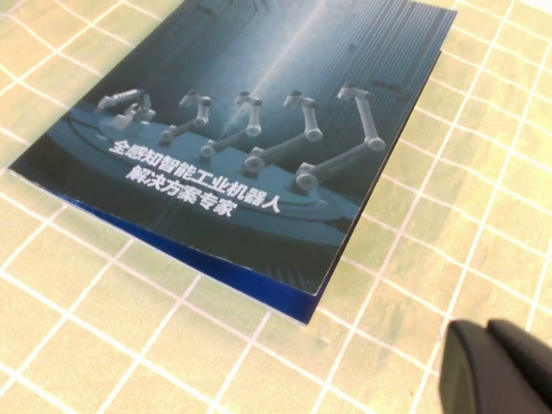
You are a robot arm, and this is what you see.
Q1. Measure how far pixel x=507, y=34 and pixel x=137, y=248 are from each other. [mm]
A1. Straight line: 393 mm.

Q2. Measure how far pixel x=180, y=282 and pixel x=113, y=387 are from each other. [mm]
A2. Straight line: 68 mm.

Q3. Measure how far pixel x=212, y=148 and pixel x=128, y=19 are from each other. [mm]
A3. Straight line: 152 mm.

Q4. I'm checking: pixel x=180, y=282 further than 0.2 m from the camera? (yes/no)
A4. yes

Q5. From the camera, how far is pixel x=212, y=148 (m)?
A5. I'd estimate 0.352 m.

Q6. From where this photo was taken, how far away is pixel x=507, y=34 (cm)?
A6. It's about 48.9 cm away.

